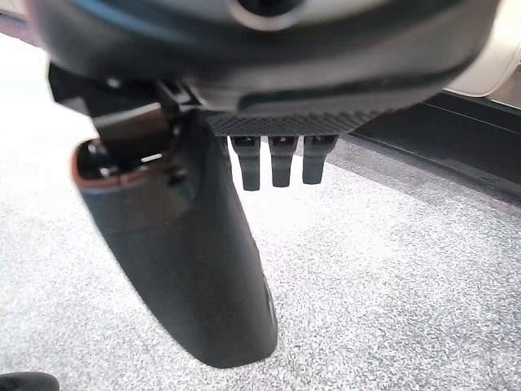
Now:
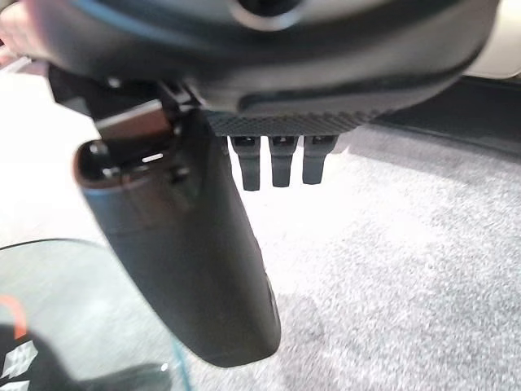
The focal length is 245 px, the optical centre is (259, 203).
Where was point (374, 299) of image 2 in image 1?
[322, 313]
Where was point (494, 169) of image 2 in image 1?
[454, 192]
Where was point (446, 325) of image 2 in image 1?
[395, 349]
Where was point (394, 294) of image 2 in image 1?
[344, 309]
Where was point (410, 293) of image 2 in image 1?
[361, 310]
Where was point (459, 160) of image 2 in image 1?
[422, 179]
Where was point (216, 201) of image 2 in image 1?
on the gripper
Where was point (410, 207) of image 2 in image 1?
[371, 219]
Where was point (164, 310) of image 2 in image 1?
on the gripper
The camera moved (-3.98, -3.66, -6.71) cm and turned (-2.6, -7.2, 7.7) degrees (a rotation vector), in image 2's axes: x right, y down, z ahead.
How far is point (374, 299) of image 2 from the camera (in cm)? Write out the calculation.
Same point in image 1: (322, 313)
Lens distortion: small
Corrected for the turn = (322, 313) rotated by (2.6, 7.2, -7.7) degrees = (369, 293)
Disparity in y = 293 − 299 = -6 px, too small to triangulate
Depth by eye ≈ 49.1 cm
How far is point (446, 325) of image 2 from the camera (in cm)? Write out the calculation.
Same point in image 1: (395, 349)
Lens distortion: small
Corrected for the turn = (395, 349) rotated by (2.6, 7.2, -7.7) degrees = (454, 324)
Disparity in x = 454 − 446 = 8 px, too small to triangulate
Depth by eye ≈ 44.4 cm
